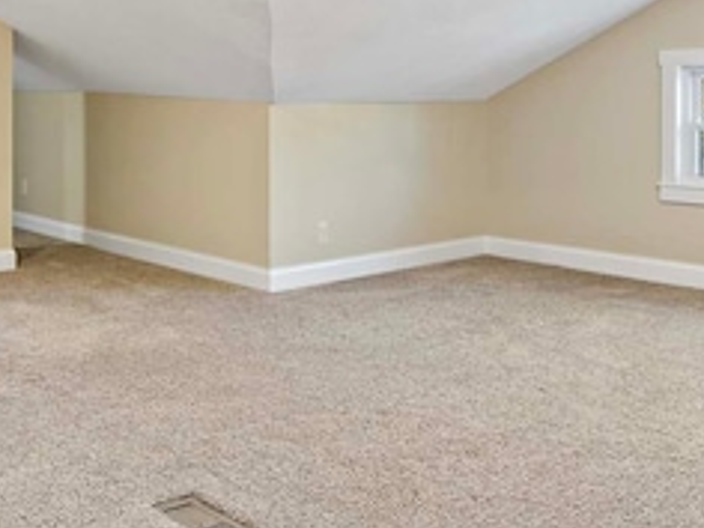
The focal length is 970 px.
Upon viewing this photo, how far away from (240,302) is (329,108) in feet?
4.44

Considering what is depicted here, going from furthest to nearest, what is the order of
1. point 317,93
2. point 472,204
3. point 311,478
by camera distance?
point 472,204
point 317,93
point 311,478

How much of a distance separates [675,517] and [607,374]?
1.42 m

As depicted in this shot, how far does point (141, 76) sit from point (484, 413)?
3269mm

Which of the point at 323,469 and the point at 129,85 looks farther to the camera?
the point at 129,85

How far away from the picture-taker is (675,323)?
17.5 ft

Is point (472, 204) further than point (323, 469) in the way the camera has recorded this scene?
Yes

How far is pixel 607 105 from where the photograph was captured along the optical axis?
21.3 ft

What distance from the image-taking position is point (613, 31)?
6.37 meters

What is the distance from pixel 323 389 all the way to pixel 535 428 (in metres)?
0.81

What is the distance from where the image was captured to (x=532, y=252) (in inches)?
274

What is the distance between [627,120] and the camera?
6.42 m

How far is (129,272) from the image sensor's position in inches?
239

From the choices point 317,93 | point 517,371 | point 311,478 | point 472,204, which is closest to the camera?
point 311,478

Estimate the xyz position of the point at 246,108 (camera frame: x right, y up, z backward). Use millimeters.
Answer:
(-630, 918, -5667)

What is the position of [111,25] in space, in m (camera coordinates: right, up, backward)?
(-1.34, 1.33, -5.20)

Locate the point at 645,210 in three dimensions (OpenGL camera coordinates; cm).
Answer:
(178, 37, -642)

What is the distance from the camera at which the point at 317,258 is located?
597cm

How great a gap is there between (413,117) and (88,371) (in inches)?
126

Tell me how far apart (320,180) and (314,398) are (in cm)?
226

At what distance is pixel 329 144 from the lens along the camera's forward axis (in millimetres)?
5921

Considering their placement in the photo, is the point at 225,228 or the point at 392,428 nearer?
the point at 392,428

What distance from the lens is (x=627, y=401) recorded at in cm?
406
